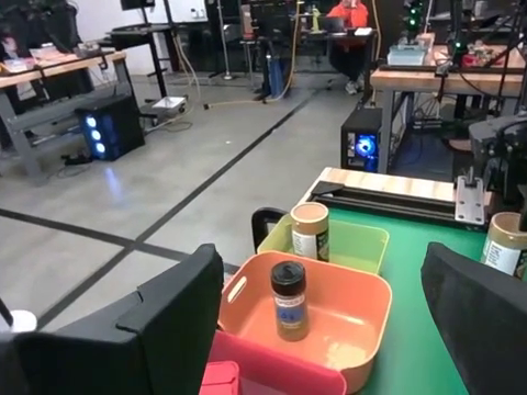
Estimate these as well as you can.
(1) Relative to my gripper, is the orange bin @ [343, 318] on the left or the right?
(A) left
(B) right
Solution: (B)
(2) After a 50 centimeters push forward along its pointing axis, is the end effector still shy of the orange bin @ [343, 318]?
(A) Yes
(B) No
Solution: (B)
